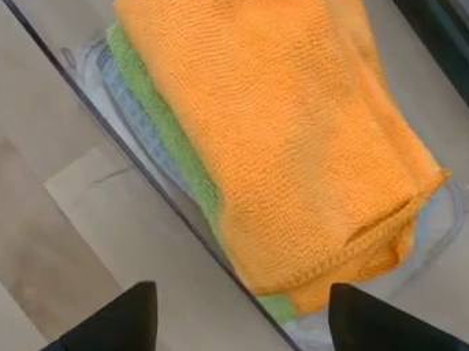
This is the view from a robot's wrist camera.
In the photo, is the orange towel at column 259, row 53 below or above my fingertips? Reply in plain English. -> The orange towel at column 259, row 53 appears above the fingertips in the photo.
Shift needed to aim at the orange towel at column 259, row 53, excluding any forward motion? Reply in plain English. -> To line the gripper up with the orange towel, it should move 0.7 centimeters to the right and 5.9 centimeters up.
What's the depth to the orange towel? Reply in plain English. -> The camera is separated from the orange towel by 17.5 centimeters.
